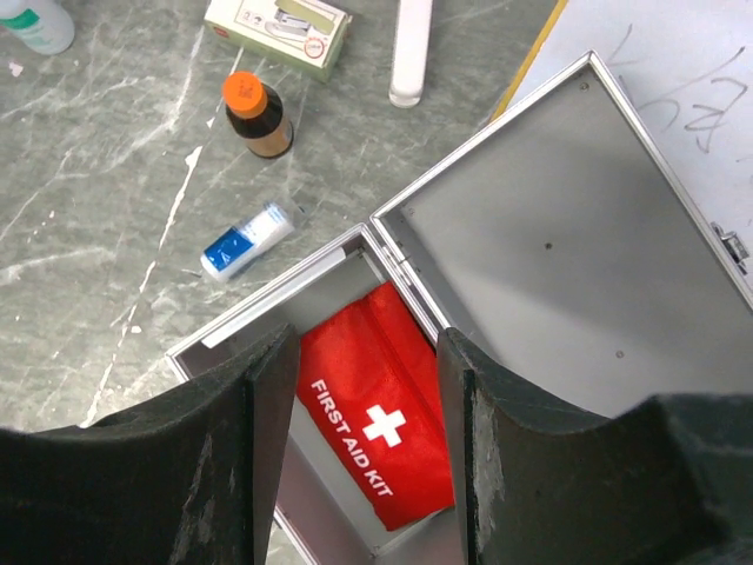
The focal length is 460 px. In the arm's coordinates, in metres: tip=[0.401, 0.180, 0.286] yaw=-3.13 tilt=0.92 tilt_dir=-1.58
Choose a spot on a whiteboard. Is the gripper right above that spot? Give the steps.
Whiteboard: at (678, 55)
Where the gripper would land: (373, 309)
Gap right in the picture ≈ 0.224 m
Gap up in the picture ≈ 0.188 m
Picture right, in the arm's axes = (cos(yaw), sin(yaw)) = (cos(-3.13), sin(-3.13)) = (-1.000, -0.012)
Picture up, in the arm's axes = (-sin(yaw), cos(yaw)) = (0.012, -1.000)
Move = gap right * picture right + gap up * picture up = 0.224 * (-1.000, -0.012) + 0.188 * (0.012, -1.000) = (-0.222, -0.191) m
Goal = tip + move = (0.401, 0.180) + (-0.222, -0.191) = (0.179, -0.011) m
Distance to move = sqrt((-0.222)^2 + (-0.191)^2) = 0.293 m
Lined up (within 0.02 m)? 0.293 >= 0.02, so no
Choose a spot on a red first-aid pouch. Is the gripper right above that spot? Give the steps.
Red first-aid pouch: at (367, 383)
Where the gripper would land: (373, 309)
Gap right in the picture ≈ -0.005 m
Gap up in the picture ≈ -0.059 m
Picture right, in the arm's axes = (cos(yaw), sin(yaw)) = (cos(-3.13), sin(-3.13)) = (-1.000, -0.012)
Picture up, in the arm's axes = (-sin(yaw), cos(yaw)) = (0.012, -1.000)
Move = gap right * picture right + gap up * picture up = -0.005 * (-1.000, -0.012) + (-0.059) * (0.012, -1.000) = (0.004, 0.059) m
Goal = tip + move = (0.401, 0.180) + (0.004, 0.059) = (0.405, 0.239) m
Distance to move = sqrt(0.004^2 + 0.059^2) = 0.059 m
Lined up (within 0.02 m)? 0.059 >= 0.02, so no
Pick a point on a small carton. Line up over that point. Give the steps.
Small carton: at (299, 32)
Where the gripper would land: (373, 309)
Gap right in the picture ≈ -0.063 m
Gap up in the picture ≈ 0.235 m
Picture right, in the arm's axes = (cos(yaw), sin(yaw)) = (cos(-3.13), sin(-3.13)) = (-1.000, -0.012)
Picture up, in the arm's axes = (-sin(yaw), cos(yaw)) = (0.012, -1.000)
Move = gap right * picture right + gap up * picture up = -0.063 * (-1.000, -0.012) + 0.235 * (0.012, -1.000) = (0.066, -0.234) m
Goal = tip + move = (0.401, 0.180) + (0.066, -0.234) = (0.467, -0.054) m
Distance to move = sqrt(0.066^2 + (-0.234)^2) = 0.243 m
Lined up before the move (within 0.02 m)? 0.243 >= 0.02, so no
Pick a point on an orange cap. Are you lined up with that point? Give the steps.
Orange cap: at (244, 93)
Where the gripper would land: (373, 309)
Gap right in the picture ≈ -0.093 m
Gap up in the picture ≈ 0.155 m
Picture right, in the arm's axes = (cos(yaw), sin(yaw)) = (cos(-3.13), sin(-3.13)) = (-1.000, -0.012)
Picture up, in the arm's axes = (-sin(yaw), cos(yaw)) = (0.012, -1.000)
Move = gap right * picture right + gap up * picture up = -0.093 * (-1.000, -0.012) + 0.155 * (0.012, -1.000) = (0.095, -0.154) m
Goal = tip + move = (0.401, 0.180) + (0.095, -0.154) = (0.496, 0.026) m
Distance to move = sqrt(0.095^2 + (-0.154)^2) = 0.181 m
Lined up (within 0.02 m)? 0.181 >= 0.02, so no
